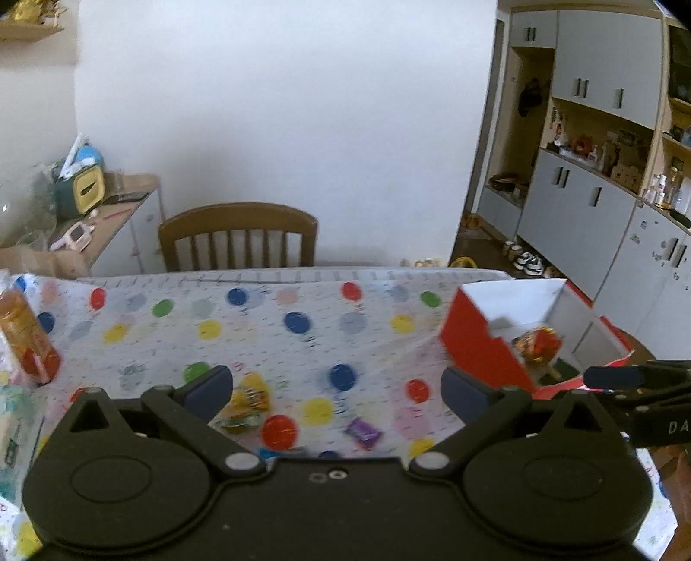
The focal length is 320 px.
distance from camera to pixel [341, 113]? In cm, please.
Its depth is about 102.4 centimeters.

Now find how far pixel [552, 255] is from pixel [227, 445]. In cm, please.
Close to 261.5 centimeters.

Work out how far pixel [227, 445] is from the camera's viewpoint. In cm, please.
Roughly 6.4 centimeters.

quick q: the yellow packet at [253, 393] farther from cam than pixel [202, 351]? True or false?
False.

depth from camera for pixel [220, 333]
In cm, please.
About 47.9 centimeters.

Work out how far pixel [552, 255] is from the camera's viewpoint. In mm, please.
The camera is 2066 millimeters from pixel [552, 255].

